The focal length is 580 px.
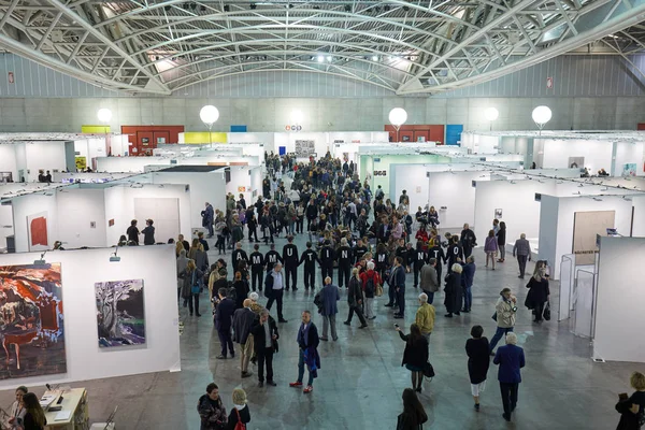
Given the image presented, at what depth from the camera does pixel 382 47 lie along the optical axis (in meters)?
37.3

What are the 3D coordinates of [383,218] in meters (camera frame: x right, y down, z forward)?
(1.68, 0.10, 15.94)

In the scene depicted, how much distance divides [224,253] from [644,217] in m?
11.1

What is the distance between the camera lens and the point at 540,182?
17.2 metres

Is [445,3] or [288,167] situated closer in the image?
[445,3]

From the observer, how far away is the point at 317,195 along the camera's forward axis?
2208 centimetres

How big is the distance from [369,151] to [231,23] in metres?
11.3

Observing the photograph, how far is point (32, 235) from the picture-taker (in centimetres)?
1412

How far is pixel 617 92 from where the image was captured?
4428cm

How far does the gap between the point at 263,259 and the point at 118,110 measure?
35609 mm

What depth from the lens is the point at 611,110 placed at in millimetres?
44875

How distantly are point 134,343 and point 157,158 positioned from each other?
15.8m

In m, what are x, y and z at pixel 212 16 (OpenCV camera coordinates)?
(-4.78, -8.60, 24.95)

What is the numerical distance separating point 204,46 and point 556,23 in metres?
21.4

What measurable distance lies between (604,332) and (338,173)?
18808mm

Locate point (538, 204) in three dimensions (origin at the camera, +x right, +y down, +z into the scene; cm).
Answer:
(666, -32, 1778)

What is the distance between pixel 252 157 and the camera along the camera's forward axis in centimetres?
2508

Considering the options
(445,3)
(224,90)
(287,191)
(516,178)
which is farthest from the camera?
(224,90)

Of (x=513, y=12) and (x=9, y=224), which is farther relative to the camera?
(x=513, y=12)

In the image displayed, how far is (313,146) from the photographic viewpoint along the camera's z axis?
132 feet

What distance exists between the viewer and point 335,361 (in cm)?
923

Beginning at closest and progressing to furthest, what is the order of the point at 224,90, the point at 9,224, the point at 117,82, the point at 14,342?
the point at 14,342 < the point at 9,224 < the point at 117,82 < the point at 224,90

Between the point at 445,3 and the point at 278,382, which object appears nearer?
the point at 278,382
